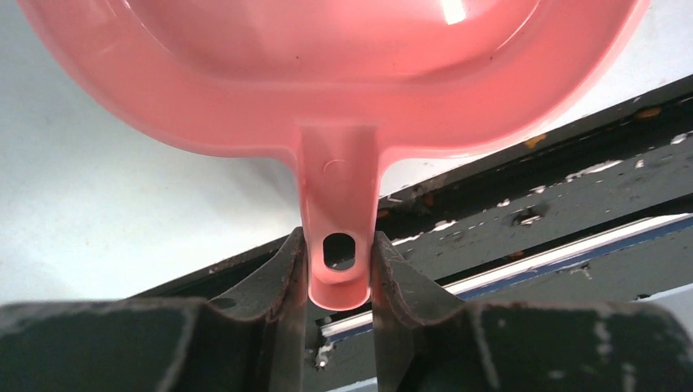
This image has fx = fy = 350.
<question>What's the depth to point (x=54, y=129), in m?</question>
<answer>About 0.131 metres from the camera.</answer>
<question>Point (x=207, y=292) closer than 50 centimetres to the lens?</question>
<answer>Yes.</answer>
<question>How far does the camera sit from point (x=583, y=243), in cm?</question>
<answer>It's about 19.2 centimetres away.</answer>
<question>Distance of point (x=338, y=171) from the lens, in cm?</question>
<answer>It's about 11.4 centimetres away.</answer>
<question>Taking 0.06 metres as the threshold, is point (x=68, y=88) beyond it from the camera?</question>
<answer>Yes.</answer>
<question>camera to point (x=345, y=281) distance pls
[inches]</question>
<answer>5.5 inches or so.</answer>
